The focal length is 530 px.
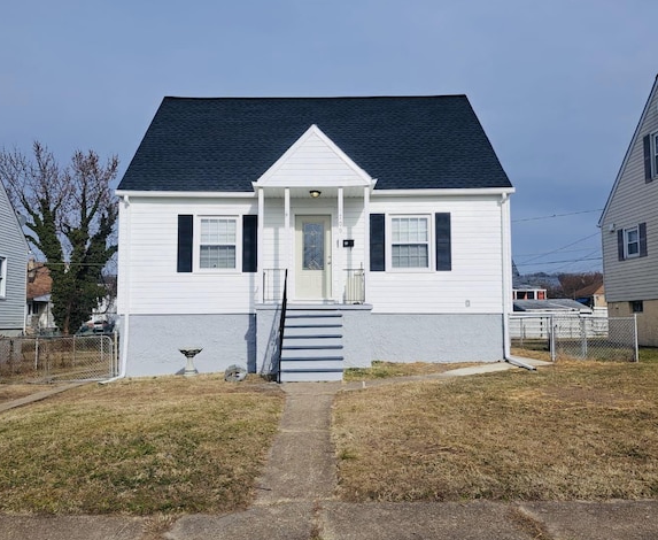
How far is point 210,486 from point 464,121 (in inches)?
506

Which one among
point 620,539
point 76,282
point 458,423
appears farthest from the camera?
point 76,282

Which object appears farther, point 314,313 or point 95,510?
point 314,313

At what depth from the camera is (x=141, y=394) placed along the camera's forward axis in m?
9.03

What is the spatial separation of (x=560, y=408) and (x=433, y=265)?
18.8 feet

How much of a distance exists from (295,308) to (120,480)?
713 cm

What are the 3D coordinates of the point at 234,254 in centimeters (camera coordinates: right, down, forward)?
(-222, -37, 1245)

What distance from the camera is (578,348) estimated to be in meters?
13.4

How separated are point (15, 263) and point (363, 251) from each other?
15656 mm

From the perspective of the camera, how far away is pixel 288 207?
473 inches

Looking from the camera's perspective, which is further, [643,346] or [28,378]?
[643,346]

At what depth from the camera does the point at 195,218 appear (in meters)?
12.5

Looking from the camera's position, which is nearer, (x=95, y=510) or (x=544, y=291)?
(x=95, y=510)

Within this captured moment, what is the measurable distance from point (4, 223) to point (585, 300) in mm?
59775

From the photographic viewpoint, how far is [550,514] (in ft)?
12.5

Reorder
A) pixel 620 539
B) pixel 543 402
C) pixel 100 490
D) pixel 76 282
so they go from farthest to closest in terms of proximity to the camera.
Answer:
pixel 76 282 > pixel 543 402 > pixel 100 490 > pixel 620 539

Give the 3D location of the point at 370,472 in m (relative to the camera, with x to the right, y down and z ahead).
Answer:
(0.37, 1.81, 4.70)

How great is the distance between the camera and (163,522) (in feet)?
12.3

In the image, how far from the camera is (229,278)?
12.3 m

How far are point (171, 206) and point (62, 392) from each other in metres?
4.75

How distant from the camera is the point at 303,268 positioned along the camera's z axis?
41.8ft

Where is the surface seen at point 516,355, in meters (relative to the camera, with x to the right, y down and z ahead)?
(4.72, 2.16, 13.43)

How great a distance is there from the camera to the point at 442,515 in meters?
3.80
